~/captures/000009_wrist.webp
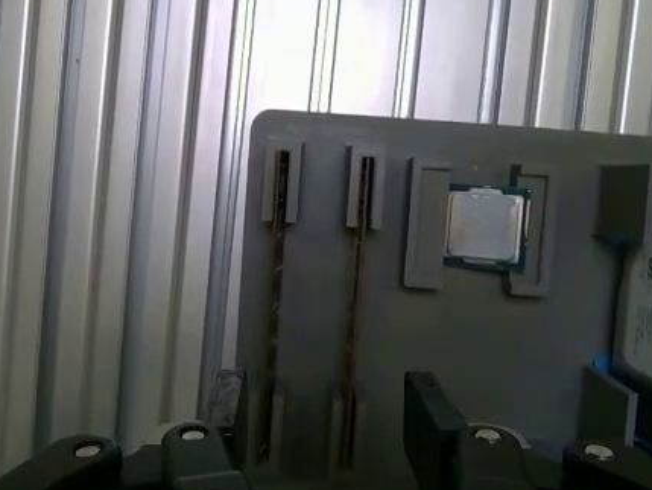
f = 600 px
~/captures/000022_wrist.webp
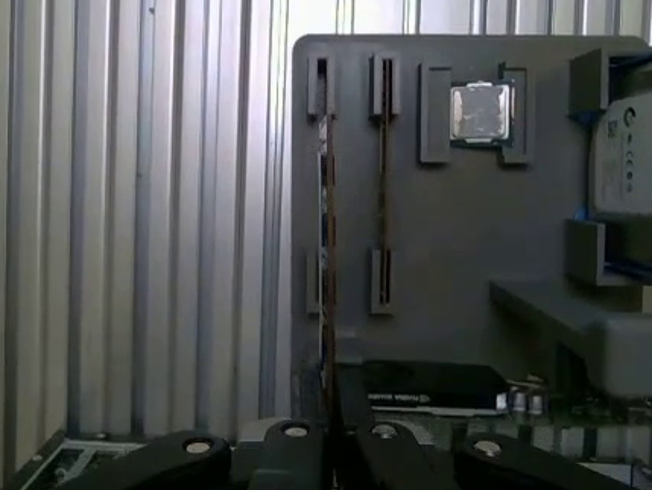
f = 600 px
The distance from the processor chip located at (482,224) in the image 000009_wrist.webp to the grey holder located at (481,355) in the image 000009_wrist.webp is 6.1 centimeters.
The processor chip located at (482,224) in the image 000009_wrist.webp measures 3.2 centimeters across.
